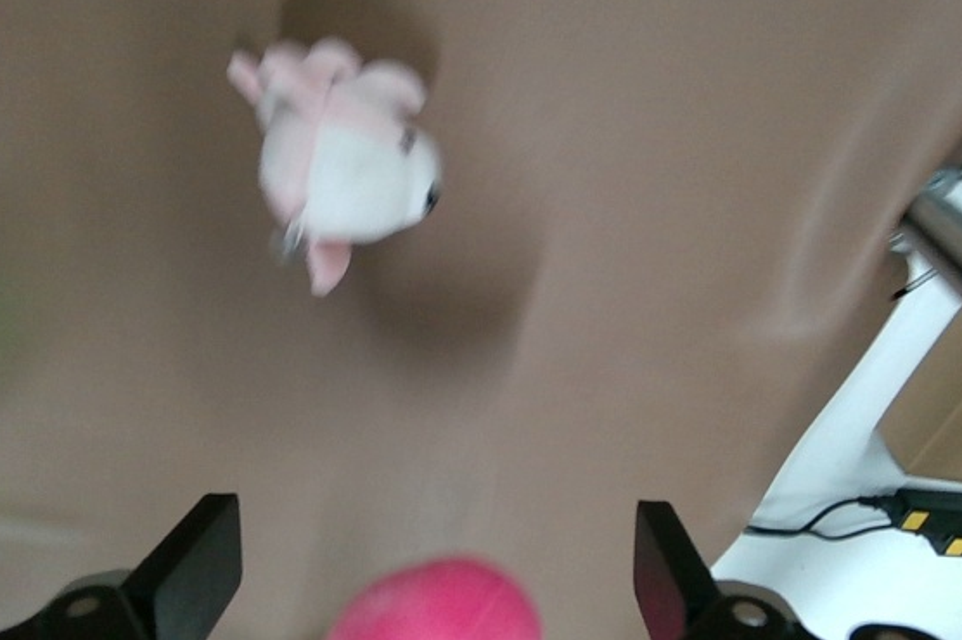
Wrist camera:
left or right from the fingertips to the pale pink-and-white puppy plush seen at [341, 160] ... left
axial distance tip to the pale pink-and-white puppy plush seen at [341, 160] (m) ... 0.253
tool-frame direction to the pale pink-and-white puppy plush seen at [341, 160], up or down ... up
